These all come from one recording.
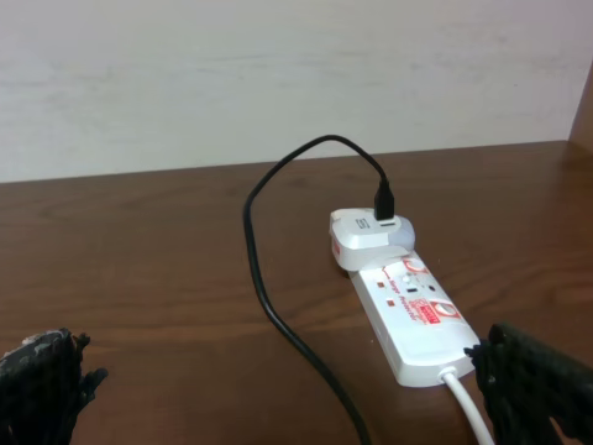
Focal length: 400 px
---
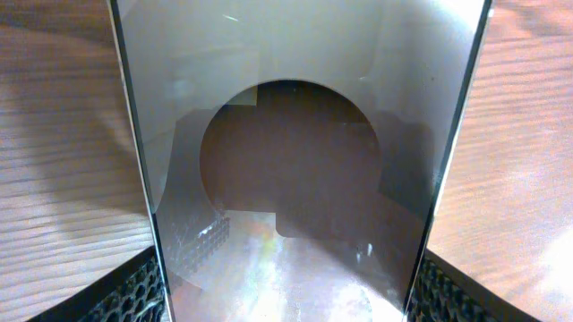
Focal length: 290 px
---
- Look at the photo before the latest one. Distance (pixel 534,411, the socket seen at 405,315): 23.9 centimetres
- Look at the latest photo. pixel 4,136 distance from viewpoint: 8.4 centimetres
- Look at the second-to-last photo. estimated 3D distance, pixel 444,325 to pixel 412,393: 5.4 centimetres
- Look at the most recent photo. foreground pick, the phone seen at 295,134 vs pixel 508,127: the phone seen at 295,134
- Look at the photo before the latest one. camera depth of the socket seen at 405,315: 30.7 centimetres
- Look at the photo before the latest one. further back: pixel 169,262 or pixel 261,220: pixel 261,220
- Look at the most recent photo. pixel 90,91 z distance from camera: 8.7 centimetres
